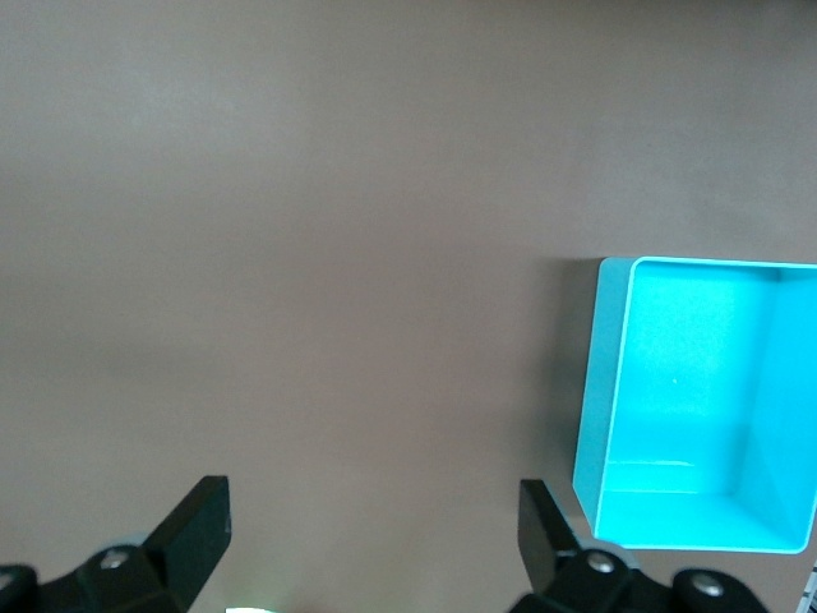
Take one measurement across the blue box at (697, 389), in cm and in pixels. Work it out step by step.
Actual size ≈ 32.7 cm
Edge pixels: (692, 548), (702, 259)
Apparent size = sqrt((702 - 692)^2 + (548 - 259)^2) = 289 px
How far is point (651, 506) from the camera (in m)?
0.605
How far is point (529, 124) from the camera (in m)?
0.542
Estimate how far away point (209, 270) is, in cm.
56.6
